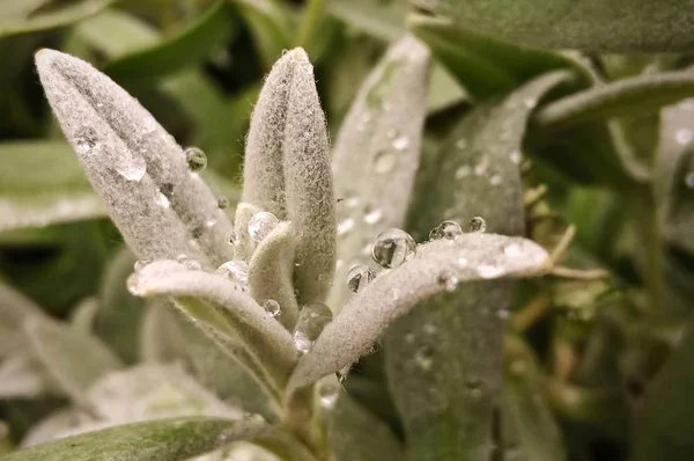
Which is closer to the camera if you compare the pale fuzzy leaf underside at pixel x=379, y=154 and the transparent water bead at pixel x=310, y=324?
The transparent water bead is closer.
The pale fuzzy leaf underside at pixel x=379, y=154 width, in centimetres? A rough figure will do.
1 centimetre wide.
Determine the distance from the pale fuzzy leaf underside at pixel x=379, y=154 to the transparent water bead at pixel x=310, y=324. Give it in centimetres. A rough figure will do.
The distance is about 3 centimetres.
